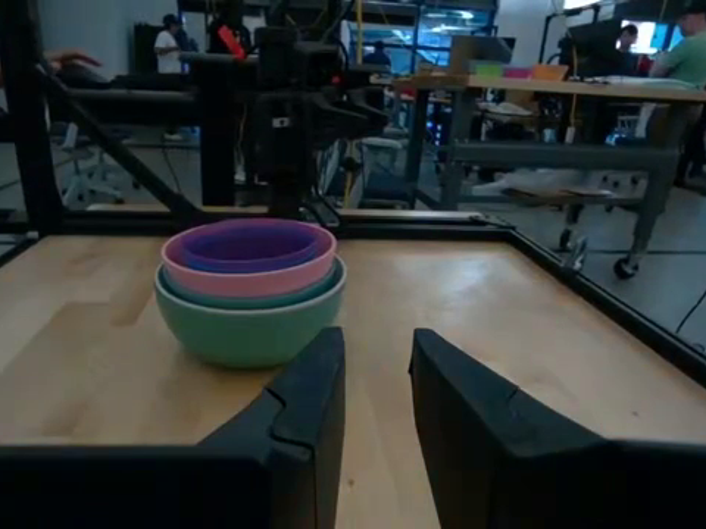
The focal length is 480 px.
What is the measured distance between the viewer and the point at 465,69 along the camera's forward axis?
2.431 meters

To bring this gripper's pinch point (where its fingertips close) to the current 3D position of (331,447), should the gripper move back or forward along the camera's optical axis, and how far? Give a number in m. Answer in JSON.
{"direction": "back", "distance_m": 0.032}

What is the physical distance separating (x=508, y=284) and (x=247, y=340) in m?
0.389

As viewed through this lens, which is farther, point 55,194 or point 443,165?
point 443,165

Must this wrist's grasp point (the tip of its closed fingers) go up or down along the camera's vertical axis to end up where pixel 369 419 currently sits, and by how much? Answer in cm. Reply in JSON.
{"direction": "down", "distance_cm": 9.8}

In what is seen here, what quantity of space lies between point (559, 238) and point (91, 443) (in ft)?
11.843

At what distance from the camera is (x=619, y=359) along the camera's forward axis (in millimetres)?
477

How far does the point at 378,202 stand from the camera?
7.977 feet

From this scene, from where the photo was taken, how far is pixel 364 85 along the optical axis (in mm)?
616

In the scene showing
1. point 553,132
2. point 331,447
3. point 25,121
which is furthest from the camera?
point 553,132

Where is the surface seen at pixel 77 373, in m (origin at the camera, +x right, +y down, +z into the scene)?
(-0.230, 0.092, 0.382)

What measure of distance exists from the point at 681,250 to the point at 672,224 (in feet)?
2.598

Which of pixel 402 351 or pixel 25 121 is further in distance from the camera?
pixel 25 121

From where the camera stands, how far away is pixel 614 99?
2.481m

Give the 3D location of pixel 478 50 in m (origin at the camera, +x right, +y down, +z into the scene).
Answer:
(0.627, -1.073, 2.432)

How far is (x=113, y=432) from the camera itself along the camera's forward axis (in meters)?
0.324

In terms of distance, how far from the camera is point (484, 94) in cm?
253.1

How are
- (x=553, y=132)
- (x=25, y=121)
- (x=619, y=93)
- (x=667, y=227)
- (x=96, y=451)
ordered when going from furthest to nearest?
1. (x=667, y=227)
2. (x=553, y=132)
3. (x=619, y=93)
4. (x=25, y=121)
5. (x=96, y=451)

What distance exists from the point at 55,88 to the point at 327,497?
0.751m

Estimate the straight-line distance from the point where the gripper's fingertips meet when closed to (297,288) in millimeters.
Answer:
267

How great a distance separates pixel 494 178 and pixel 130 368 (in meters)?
2.906

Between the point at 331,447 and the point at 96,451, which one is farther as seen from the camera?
the point at 331,447

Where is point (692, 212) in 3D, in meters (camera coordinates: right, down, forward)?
(3.110, -0.479, 4.556)

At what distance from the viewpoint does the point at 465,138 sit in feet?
7.948

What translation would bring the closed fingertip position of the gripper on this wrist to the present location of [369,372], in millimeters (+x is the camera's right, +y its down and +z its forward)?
(11, 76, 311)

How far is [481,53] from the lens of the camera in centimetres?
243.6

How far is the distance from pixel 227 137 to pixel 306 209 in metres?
0.367
